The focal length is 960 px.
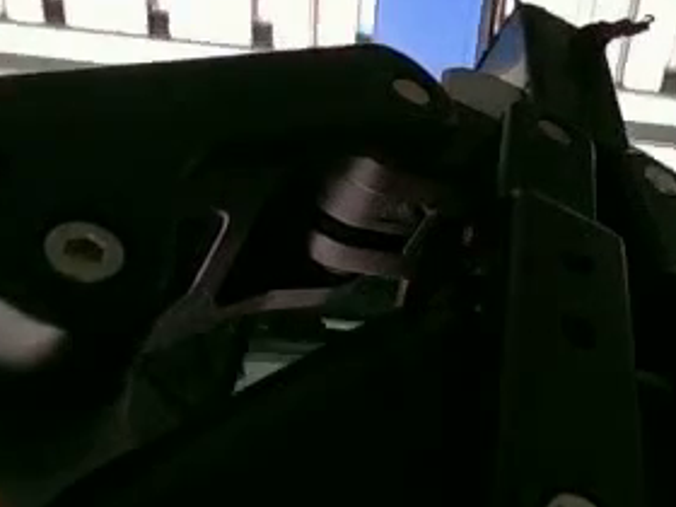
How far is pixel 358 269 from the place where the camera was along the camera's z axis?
0.11m

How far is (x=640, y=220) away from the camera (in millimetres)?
113

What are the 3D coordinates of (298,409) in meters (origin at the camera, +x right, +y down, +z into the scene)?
(-0.003, 0.012, 0.076)

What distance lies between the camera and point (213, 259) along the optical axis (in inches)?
3.95

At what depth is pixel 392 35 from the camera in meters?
0.19

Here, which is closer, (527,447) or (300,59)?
(527,447)

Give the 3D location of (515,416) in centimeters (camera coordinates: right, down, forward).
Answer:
(1.3, 1.2, 7.2)

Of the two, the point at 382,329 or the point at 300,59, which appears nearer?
the point at 382,329

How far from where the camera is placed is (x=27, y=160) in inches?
3.23

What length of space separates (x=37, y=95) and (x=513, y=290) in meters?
0.05

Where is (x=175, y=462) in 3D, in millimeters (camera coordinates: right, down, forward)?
(-11, 14, 69)

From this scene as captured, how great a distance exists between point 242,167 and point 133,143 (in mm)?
12

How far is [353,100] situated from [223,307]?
0.03 meters

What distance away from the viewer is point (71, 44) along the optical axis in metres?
0.38

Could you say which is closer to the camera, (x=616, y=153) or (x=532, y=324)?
(x=532, y=324)

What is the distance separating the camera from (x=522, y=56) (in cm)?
14.3

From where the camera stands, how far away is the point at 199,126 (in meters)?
0.09

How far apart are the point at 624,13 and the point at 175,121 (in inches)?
11.13

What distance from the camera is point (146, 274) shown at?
3.04 inches

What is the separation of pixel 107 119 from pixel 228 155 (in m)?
0.01

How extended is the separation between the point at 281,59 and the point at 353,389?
0.04 m
